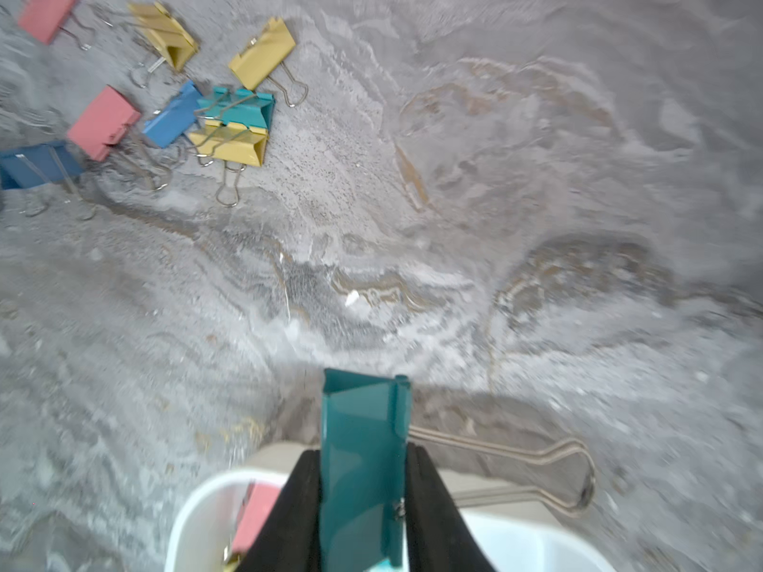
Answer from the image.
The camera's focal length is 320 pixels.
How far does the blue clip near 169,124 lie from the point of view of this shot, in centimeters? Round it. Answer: I'd say 25cm.
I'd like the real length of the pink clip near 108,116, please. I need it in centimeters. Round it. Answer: Approximately 5cm.
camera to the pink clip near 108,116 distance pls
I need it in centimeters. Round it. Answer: Around 26cm.
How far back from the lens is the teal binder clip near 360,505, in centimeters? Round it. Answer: Maybe 8cm.
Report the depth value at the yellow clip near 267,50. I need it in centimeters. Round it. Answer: Depth: 24cm.
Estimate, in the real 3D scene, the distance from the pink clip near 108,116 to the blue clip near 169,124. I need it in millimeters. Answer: Best guess: 52mm.
